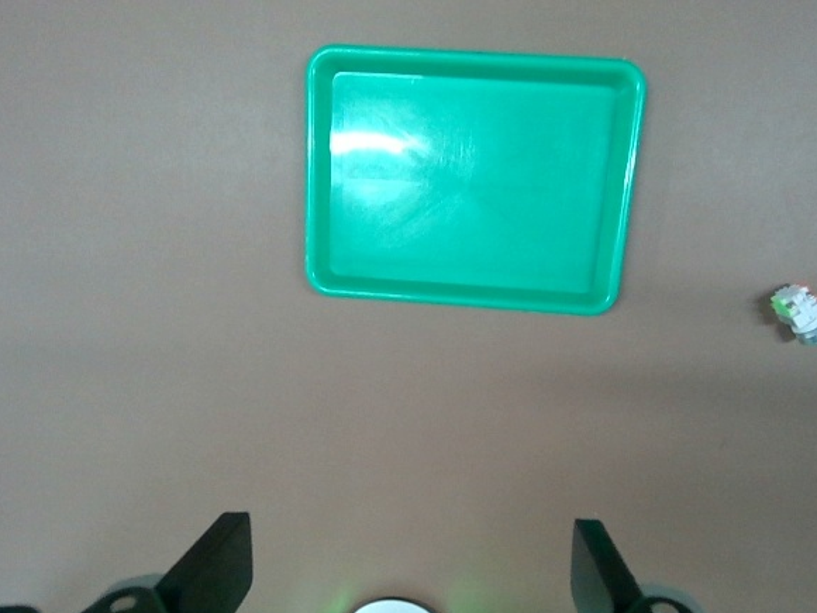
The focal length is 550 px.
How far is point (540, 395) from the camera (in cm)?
63.9
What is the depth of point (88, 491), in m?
0.708
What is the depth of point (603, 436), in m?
0.647
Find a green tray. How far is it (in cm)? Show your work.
Position in the image: (471, 176)
Edge pixels: (307, 172), (633, 189)
Size in the image = √((633 − 307)² + (189 − 172)²) = 326 px
Actual size ≈ 33.8 cm
Depth = focal length × actual size ÷ size in the image = 550 × 33.8 ÷ 326 = 57.0 cm
